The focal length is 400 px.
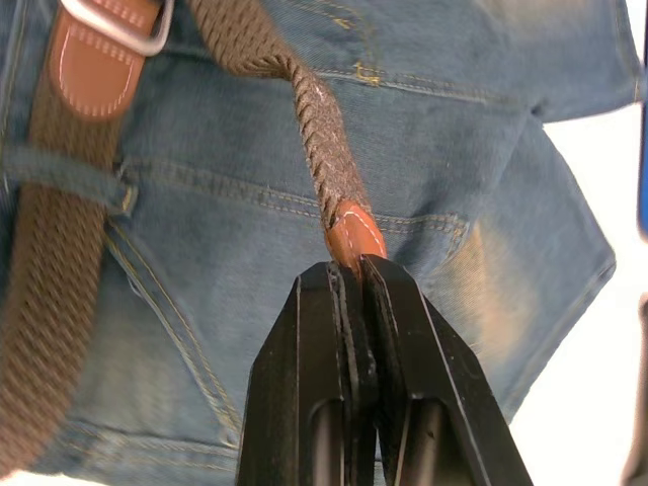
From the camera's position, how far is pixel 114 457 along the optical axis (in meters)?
0.18

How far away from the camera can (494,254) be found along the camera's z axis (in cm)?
28.7

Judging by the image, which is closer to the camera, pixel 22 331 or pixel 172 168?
pixel 22 331

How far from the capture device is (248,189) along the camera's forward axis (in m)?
0.21

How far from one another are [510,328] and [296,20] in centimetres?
25.8

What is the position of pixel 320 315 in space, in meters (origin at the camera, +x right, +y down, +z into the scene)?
(0.000, 0.013, 0.067)

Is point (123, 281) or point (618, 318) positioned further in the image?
point (618, 318)

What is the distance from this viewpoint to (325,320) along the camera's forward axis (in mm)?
66

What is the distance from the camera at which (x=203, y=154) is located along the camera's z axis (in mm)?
197

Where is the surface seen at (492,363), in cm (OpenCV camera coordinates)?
(12.5, 9.3, 29.1)

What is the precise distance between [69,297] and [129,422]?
0.222 feet

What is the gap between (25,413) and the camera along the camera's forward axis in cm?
14.5

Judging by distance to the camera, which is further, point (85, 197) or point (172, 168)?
point (172, 168)

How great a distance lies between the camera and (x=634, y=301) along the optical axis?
0.37m

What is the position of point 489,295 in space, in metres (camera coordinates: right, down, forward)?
(0.120, 0.041, 0.286)

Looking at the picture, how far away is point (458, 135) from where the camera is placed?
267mm

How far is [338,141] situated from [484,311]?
0.21 meters

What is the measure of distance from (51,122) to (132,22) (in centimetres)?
5.1

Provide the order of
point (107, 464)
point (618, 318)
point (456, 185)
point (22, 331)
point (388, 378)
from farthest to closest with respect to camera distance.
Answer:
point (618, 318) → point (456, 185) → point (107, 464) → point (22, 331) → point (388, 378)

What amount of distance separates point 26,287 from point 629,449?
48.0 centimetres

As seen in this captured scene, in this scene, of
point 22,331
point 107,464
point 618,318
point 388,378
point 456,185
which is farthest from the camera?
point 618,318

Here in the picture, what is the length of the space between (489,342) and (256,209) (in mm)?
198

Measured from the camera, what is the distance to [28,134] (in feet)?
0.47
